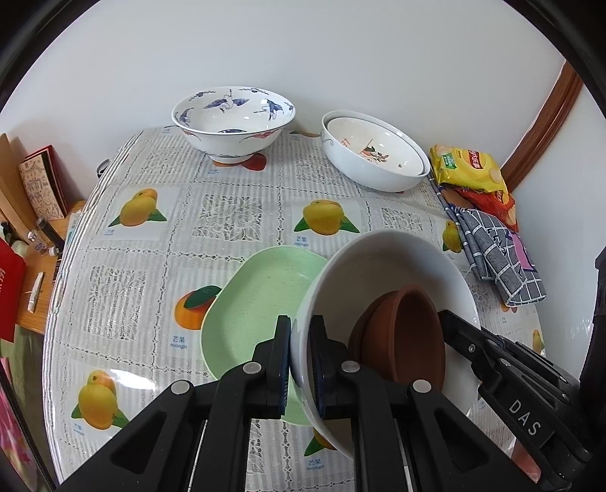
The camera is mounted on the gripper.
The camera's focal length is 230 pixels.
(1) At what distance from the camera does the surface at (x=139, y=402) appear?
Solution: 0.149 meters.
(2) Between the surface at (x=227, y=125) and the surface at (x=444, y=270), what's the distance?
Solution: 0.384 meters.
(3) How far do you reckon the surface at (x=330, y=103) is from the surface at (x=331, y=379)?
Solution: 0.456 meters.
